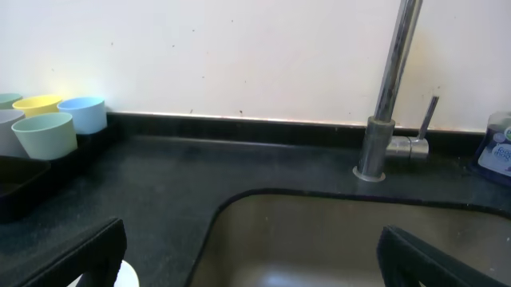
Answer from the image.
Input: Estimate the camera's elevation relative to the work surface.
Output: 24.0cm.
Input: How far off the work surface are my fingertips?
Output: 16.5cm.
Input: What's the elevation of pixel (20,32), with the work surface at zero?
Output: 19.2cm.
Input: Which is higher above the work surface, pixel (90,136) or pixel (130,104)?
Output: Pixel (130,104).
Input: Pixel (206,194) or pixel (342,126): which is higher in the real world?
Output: Pixel (342,126).
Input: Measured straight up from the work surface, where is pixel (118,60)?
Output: 14.7cm.
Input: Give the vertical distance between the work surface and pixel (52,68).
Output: 12.8cm.
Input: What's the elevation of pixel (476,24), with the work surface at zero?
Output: 21.0cm.
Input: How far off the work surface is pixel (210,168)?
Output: 0.0cm.
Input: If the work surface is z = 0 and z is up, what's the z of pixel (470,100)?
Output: 9.5cm.
